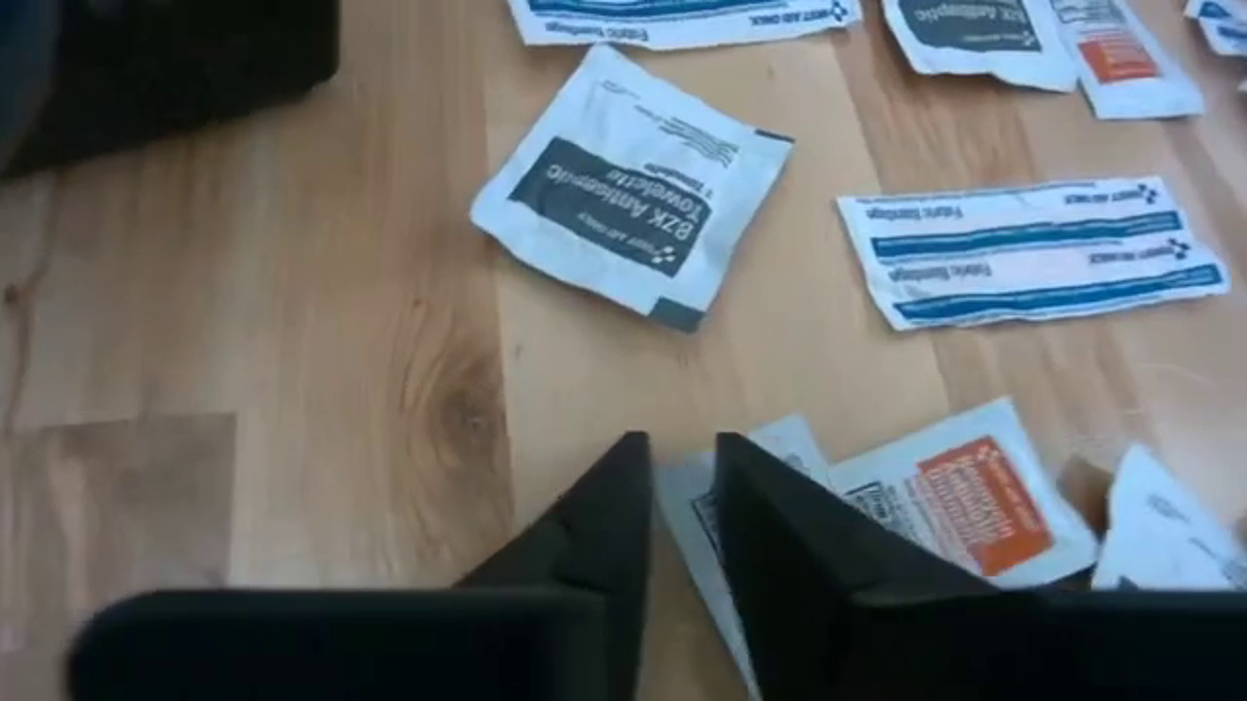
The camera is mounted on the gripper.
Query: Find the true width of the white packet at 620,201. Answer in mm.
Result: 48
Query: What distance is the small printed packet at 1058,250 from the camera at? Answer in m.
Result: 0.146
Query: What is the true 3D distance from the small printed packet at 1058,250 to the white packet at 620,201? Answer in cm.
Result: 10.4
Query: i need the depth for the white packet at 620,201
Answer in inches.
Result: 5.0
